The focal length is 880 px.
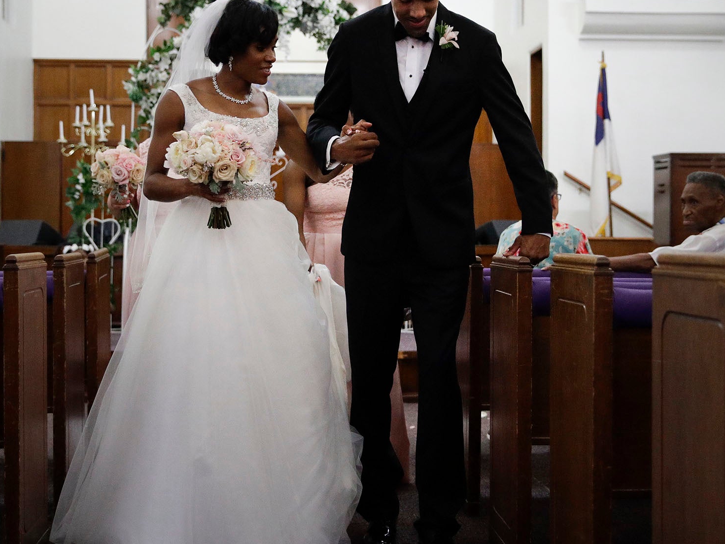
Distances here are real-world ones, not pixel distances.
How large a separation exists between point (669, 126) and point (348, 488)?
801 cm

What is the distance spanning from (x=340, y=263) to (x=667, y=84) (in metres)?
7.03

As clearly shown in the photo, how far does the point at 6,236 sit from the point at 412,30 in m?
6.97

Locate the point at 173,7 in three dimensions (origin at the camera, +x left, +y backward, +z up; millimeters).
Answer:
(1412, -6447, 1976)

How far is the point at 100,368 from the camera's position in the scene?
3.67 meters

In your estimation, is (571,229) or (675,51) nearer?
(571,229)

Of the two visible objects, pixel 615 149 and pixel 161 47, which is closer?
pixel 161 47

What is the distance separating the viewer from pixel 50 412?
488cm

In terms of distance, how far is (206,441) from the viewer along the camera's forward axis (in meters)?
2.64

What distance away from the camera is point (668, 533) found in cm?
176

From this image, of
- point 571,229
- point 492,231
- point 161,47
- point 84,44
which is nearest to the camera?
point 571,229

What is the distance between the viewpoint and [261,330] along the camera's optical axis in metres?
2.81

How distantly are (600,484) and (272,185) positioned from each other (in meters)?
1.59

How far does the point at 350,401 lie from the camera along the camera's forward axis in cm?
357

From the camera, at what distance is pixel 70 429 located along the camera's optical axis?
126 inches

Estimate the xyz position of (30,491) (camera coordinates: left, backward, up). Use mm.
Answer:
(1043, -2726, -689)

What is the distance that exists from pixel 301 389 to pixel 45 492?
0.94 metres

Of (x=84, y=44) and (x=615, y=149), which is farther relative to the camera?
(x=84, y=44)

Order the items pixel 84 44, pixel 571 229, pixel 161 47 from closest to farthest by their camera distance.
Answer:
pixel 571 229 → pixel 161 47 → pixel 84 44

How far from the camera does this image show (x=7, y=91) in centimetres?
1042

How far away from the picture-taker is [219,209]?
111 inches

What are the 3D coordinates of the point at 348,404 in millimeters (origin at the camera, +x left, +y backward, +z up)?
(60, -3629, -544)

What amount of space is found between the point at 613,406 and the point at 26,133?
10.5 m
